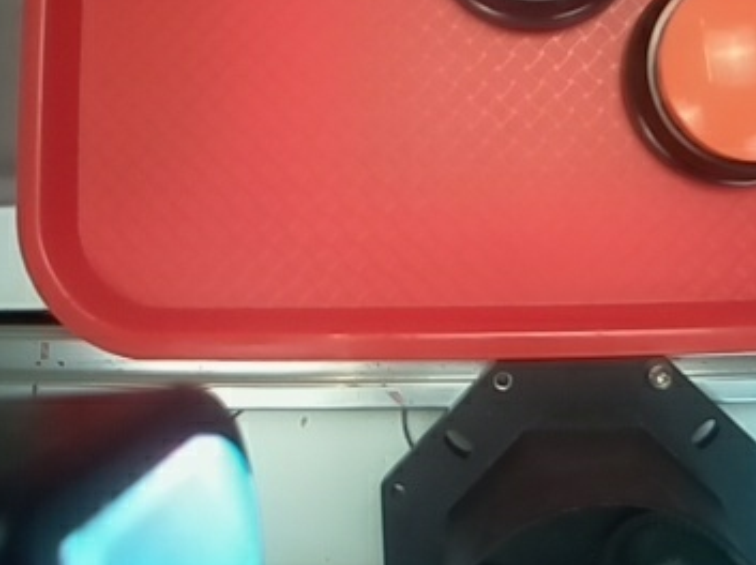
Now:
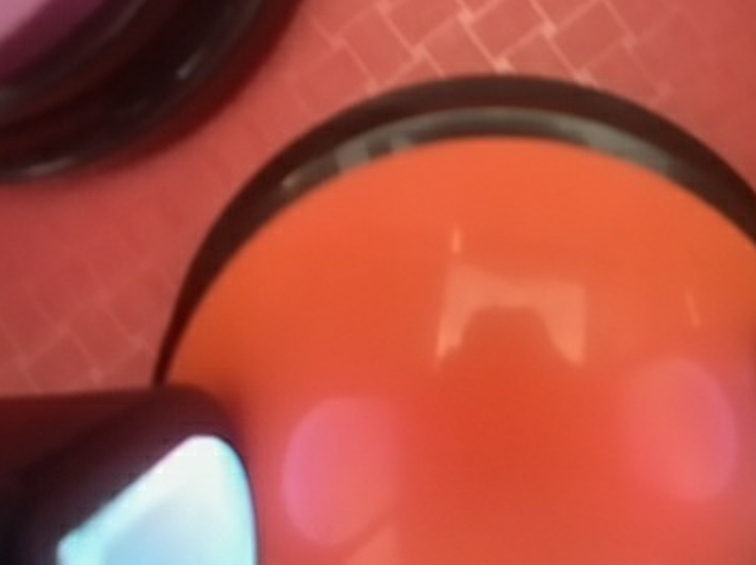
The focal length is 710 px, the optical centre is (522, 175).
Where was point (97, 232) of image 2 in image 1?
[582, 42]
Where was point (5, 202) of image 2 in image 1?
[548, 37]
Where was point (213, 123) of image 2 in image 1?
[616, 1]
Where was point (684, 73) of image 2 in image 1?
out of view
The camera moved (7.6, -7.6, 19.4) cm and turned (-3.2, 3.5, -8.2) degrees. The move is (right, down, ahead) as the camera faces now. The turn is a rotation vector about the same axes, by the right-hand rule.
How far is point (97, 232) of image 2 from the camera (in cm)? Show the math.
Match in image 1: (582, 42)
Lens distortion: too large to triangulate
Depth by eye ~ 9.8 cm
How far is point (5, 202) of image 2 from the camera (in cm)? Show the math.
Match in image 1: (548, 37)
Lens distortion: too large to triangulate
Depth by eye ~ 9.7 cm
